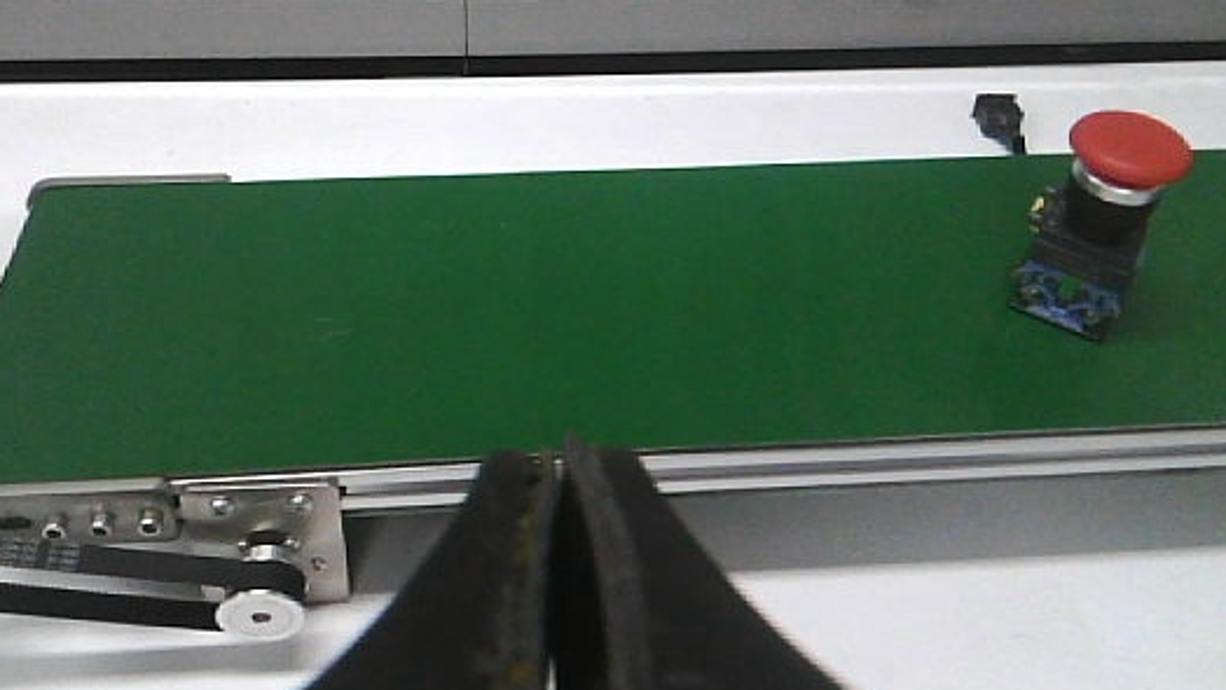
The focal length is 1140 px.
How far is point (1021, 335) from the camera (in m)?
0.42
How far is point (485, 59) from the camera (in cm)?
66.1
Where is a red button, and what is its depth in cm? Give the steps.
Pixel: (1126, 148)
Endpoints: (1075, 149), (1192, 149)
Size in pixels = 1192 - 1075 = 117 px
Real size ≈ 3.9 cm
Depth = focal length * real size / size in pixels = 1140 * 3.9 / 117 = 38.0 cm
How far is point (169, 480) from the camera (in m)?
0.36
